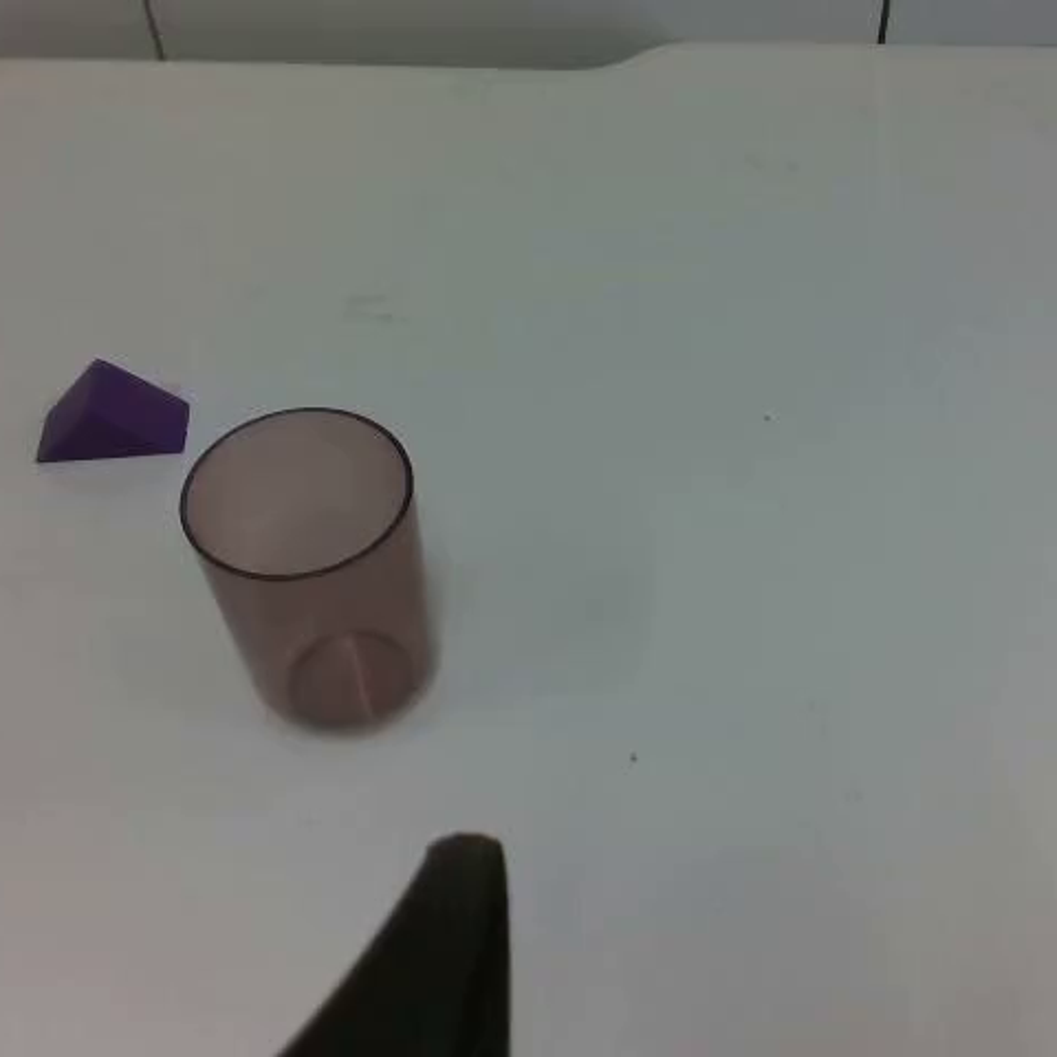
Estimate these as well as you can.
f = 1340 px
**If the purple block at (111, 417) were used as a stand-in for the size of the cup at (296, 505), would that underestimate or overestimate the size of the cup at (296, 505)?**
Underestimate.

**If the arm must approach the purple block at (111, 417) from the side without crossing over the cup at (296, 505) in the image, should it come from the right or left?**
Left.

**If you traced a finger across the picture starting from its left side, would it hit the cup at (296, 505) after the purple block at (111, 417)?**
Yes.

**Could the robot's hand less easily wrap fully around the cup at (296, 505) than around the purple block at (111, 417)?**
Yes.

